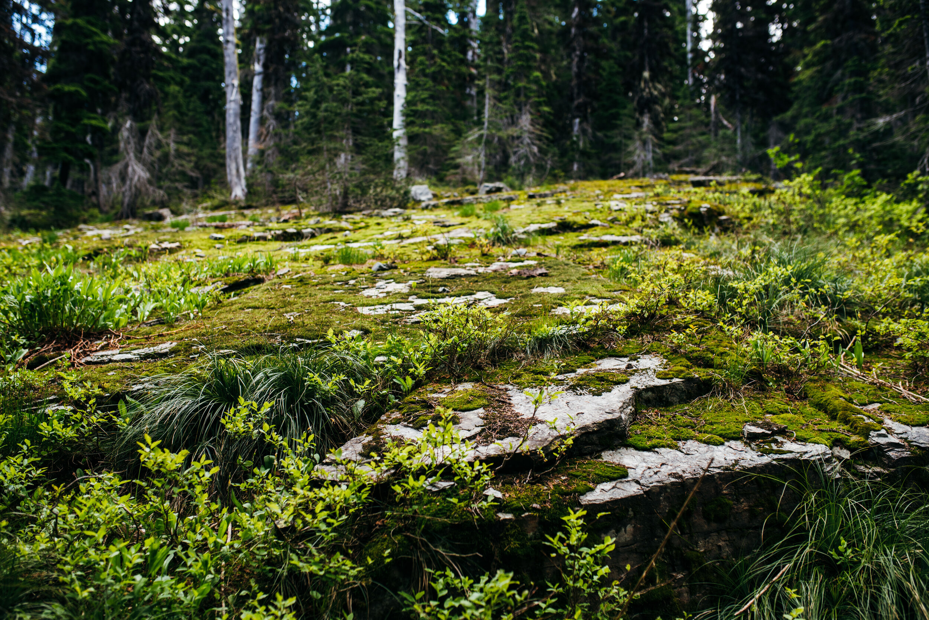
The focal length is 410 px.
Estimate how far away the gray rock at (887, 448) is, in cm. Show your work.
Edge pixels: (879, 430), (902, 465)
True span ~ 20.1 cm
Span in pixels = sqrt((902 - 879)**2 + (465 - 430)**2) = 42 px
Depth = focal length * true span / span in pixels = 410 * 20.1 / 42 = 196.2 cm
